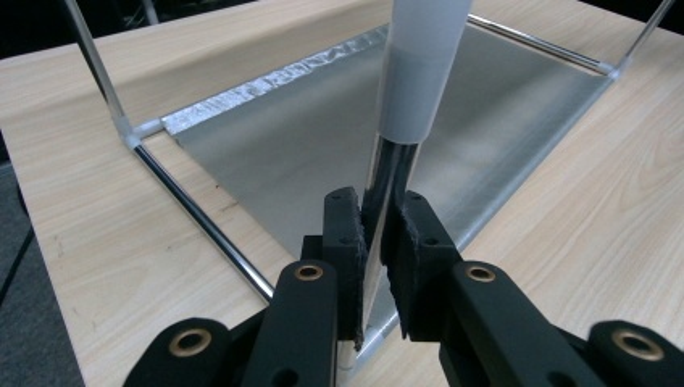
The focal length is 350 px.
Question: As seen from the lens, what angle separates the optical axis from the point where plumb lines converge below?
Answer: 41°

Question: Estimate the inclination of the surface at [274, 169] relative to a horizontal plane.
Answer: 0°

